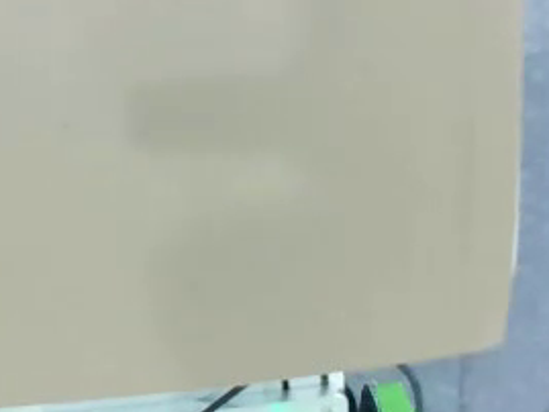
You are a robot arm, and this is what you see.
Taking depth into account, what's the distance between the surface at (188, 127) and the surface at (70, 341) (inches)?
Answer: around 5.0 inches
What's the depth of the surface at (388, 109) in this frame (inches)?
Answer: around 13.2 inches
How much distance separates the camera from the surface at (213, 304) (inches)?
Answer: around 14.3 inches
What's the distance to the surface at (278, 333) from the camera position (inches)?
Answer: around 14.7 inches
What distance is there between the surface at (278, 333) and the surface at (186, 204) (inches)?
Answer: around 3.4 inches
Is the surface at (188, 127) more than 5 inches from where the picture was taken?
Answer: yes
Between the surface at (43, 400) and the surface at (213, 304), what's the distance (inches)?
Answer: around 4.2 inches
